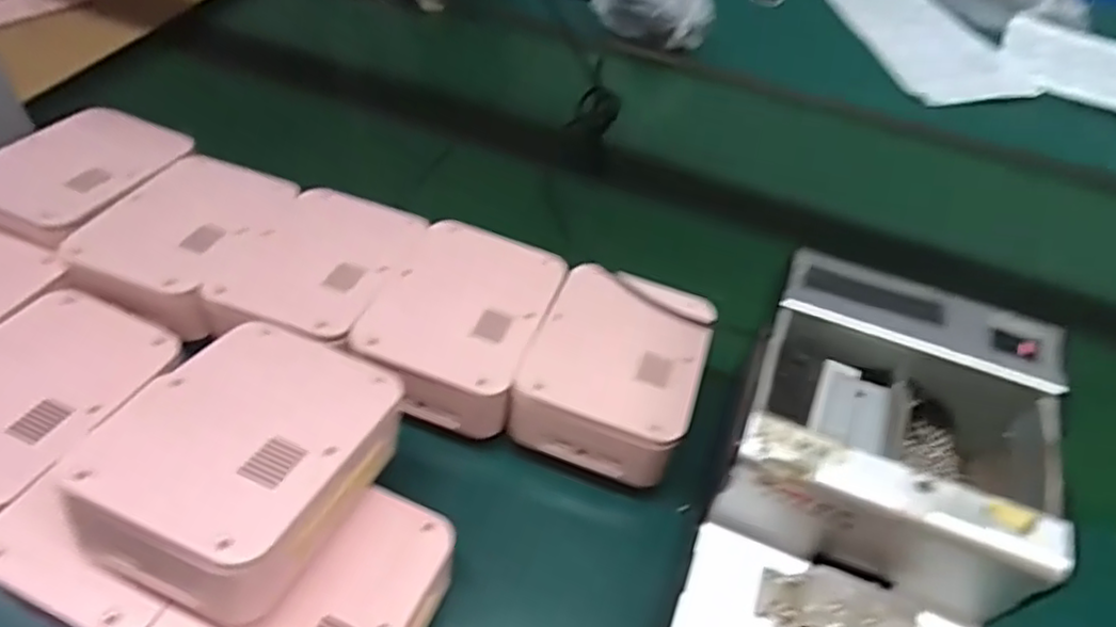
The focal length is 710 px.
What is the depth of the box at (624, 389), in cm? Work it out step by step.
Endpoints: (648, 280), (578, 467)
Physical size ~ 12.4 cm
Apparent size = sqrt((648 - 578)**2 + (467 - 280)**2) = 200 px
Distance from the camera = focal length * physical size / apparent size = 710 * 12.4 / 200 = 44.0 cm
